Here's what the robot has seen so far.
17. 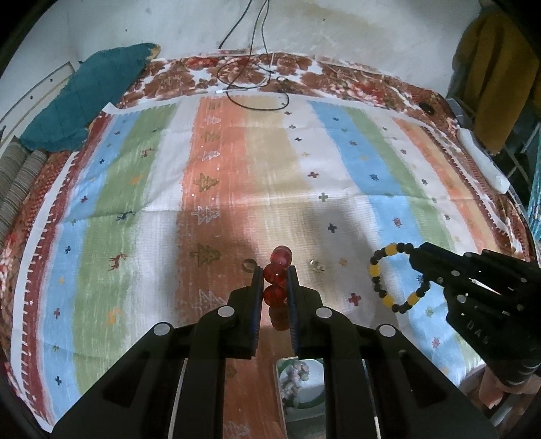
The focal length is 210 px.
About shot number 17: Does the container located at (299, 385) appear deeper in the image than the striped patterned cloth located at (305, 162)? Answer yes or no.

no

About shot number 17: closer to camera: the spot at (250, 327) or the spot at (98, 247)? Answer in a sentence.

Of the spot at (98, 247) and the spot at (250, 327), the one nearer the lens is the spot at (250, 327).

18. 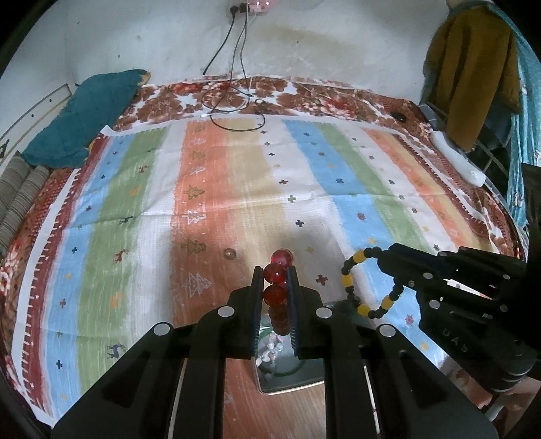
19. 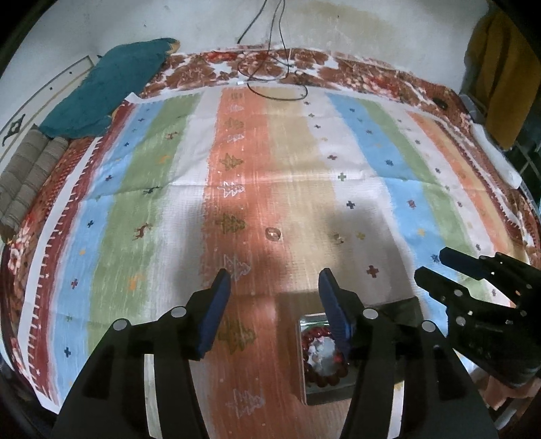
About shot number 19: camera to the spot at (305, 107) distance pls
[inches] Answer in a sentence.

The spot at (305, 107) is at a depth of 19.2 inches.

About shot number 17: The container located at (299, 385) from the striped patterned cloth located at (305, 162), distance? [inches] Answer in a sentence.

As the crow flies, the container located at (299, 385) to the striped patterned cloth located at (305, 162) is 14.5 inches.

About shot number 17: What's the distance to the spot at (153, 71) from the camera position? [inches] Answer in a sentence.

The range from the camera to the spot at (153, 71) is 22.1 inches.

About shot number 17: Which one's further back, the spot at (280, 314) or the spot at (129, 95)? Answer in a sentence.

Depth comparison of the spot at (280, 314) and the spot at (129, 95): the farther is the spot at (129, 95).

